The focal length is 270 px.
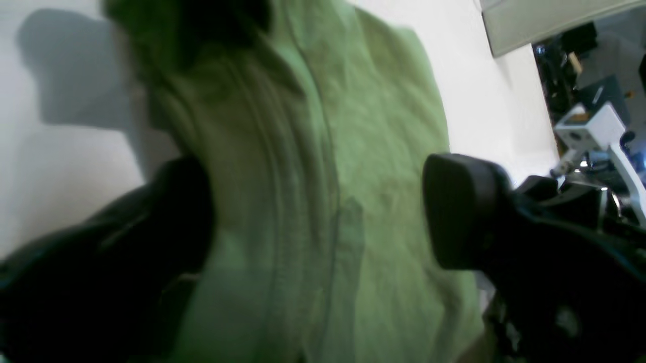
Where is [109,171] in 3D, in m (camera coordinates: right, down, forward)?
(-0.060, -0.003, 0.074)

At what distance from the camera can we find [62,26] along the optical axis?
73 mm

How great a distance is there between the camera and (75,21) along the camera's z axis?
0.075 m

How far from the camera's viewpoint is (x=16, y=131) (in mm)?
65

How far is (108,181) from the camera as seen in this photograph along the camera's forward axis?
0.240 ft

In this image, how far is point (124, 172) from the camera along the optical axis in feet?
0.232

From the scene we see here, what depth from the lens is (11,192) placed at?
0.206 ft

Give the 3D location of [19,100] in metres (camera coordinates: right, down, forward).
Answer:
(-0.076, -0.021, 0.066)

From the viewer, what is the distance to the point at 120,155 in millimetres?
72

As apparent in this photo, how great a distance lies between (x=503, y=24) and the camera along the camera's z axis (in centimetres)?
30.0

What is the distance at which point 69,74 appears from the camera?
0.239ft
